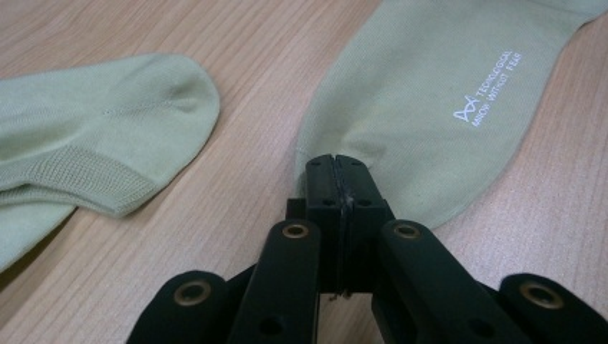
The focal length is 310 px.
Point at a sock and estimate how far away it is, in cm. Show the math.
Location: (423, 108)
Endpoints: (357, 34), (520, 138)
Span in pixels = √((520 - 357)² + (138 - 34)²) = 193 px
Physical span ≈ 7.3 cm
Depth = focal length · physical span / span in pixels = 310 · 7.3 / 193 = 11.7 cm
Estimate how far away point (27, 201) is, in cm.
12.2
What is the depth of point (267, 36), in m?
0.156
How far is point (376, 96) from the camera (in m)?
0.117
